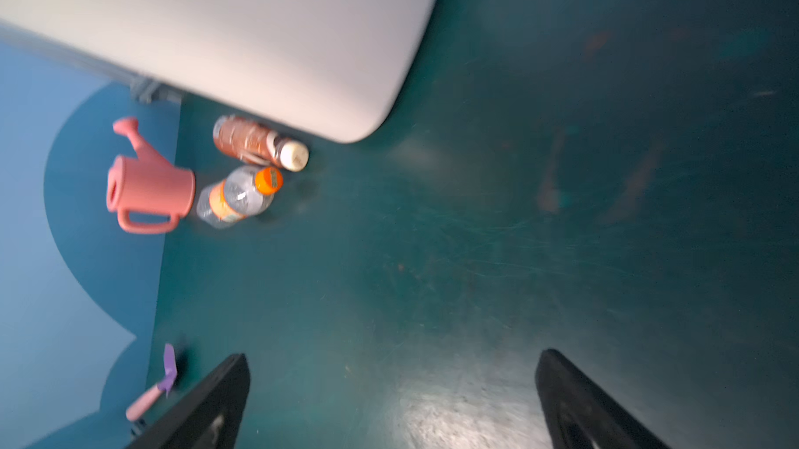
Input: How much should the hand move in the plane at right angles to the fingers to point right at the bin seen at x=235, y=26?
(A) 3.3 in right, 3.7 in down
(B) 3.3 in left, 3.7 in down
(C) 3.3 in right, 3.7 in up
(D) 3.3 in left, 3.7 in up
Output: D
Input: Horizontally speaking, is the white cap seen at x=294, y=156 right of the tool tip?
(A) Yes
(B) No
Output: B
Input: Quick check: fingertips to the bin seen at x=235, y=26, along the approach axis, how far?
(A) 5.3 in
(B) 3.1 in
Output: A
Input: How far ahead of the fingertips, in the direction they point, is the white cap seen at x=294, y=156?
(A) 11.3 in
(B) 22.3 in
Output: A
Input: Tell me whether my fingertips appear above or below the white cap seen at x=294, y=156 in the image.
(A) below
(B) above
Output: A
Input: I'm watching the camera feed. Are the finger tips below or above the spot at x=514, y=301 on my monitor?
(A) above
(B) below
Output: B
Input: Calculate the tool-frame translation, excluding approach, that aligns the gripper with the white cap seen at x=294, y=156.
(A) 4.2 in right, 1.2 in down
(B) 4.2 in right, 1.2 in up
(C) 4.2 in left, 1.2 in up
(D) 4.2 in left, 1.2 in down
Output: D
